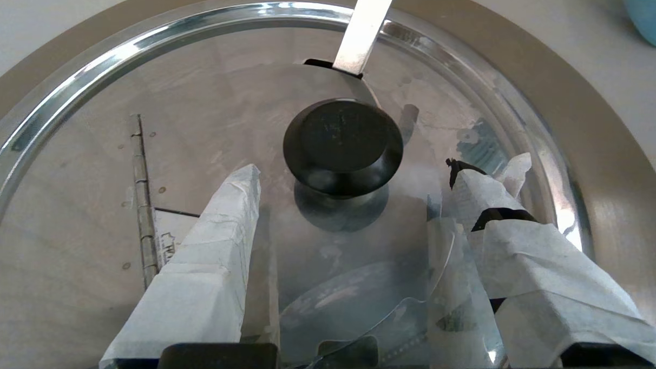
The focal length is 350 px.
1. Is the distance from the camera to pixel (505,234) greater than the distance to pixel (645,11)?
No
2. How far from the camera would you say pixel (0,162) is? Answer in millimeters.
About 151 mm
3. If I'm looking through this camera, how far away is pixel (358,236)? Answer in millimeters.
About 130 mm
4. Estimate the true distance between the lid at pixel (197,128) and pixel (126,93). Answer in millimeters.
About 47 mm
